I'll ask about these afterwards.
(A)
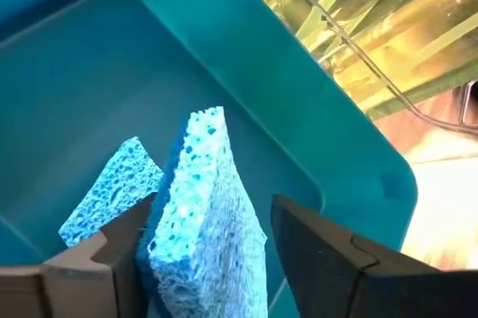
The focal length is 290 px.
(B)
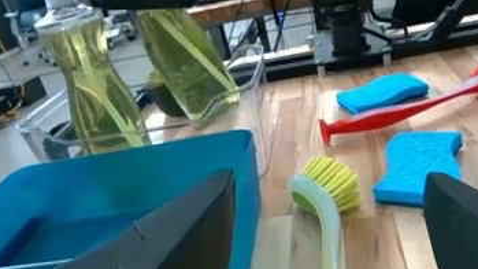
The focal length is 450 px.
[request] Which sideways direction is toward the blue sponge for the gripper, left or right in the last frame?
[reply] right
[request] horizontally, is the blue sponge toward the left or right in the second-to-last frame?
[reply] left
